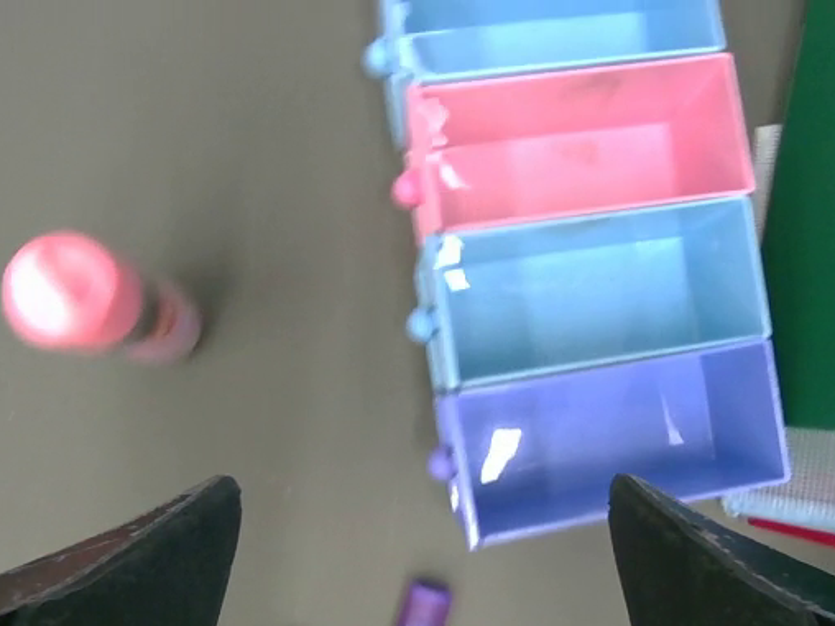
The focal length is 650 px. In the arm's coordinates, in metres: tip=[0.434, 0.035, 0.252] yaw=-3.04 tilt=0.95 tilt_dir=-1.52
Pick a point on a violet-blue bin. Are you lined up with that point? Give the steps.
Violet-blue bin: at (535, 447)
Where the gripper would land if it went straight down: (396, 462)
Offset right in the image ~ 0.081 m
Offset up in the image ~ 0.009 m
Image right, in the arm's axes = (cos(yaw), sin(yaw)) = (cos(-3.04), sin(-3.04)) = (-0.995, -0.101)
Image up, in the arm's axes = (-sin(yaw), cos(yaw)) = (0.101, -0.995)
Move = offset right * image right + offset up * image up = 0.081 * (-0.995, -0.101) + 0.009 * (0.101, -0.995) = (-0.080, -0.017) m
New position = tip + move = (0.434, 0.035) + (-0.080, -0.017) = (0.354, 0.018) m
Distance to move = sqrt((-0.080)**2 + (-0.017)**2) = 0.082 m
Lined up (within 0.02 m)? 0.082 >= 0.02, so no
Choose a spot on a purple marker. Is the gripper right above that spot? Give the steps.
Purple marker: at (426, 607)
Where the gripper would land if it went straight down: (396, 462)
Offset right in the image ~ 0.017 m
Offset up in the image ~ -0.081 m
Image right, in the arm's axes = (cos(yaw), sin(yaw)) = (cos(-3.04), sin(-3.04)) = (-0.995, -0.101)
Image up, in the arm's axes = (-sin(yaw), cos(yaw)) = (0.101, -0.995)
Move = offset right * image right + offset up * image up = 0.017 * (-0.995, -0.101) + (-0.081) * (0.101, -0.995) = (-0.025, 0.079) m
New position = tip + move = (0.434, 0.035) + (-0.025, 0.079) = (0.409, 0.114) m
Distance to move = sqrt((-0.025)**2 + 0.079**2) = 0.083 m
Lined up (within 0.02 m)? 0.083 >= 0.02, so no
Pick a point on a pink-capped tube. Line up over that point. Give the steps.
Pink-capped tube: at (71, 296)
Where the gripper would land if it went straight down: (396, 462)
Offset right in the image ~ -0.126 m
Offset up in the image ~ 0.064 m
Image right, in the arm's axes = (cos(yaw), sin(yaw)) = (cos(-3.04), sin(-3.04)) = (-0.995, -0.101)
Image up, in the arm's axes = (-sin(yaw), cos(yaw)) = (0.101, -0.995)
Move = offset right * image right + offset up * image up = -0.126 * (-0.995, -0.101) + 0.064 * (0.101, -0.995) = (0.132, -0.051) m
New position = tip + move = (0.434, 0.035) + (0.132, -0.051) = (0.566, -0.016) m
Distance to move = sqrt(0.132**2 + (-0.051)**2) = 0.142 m
Lined up to begin with (within 0.02 m)? 0.142 >= 0.02, so no
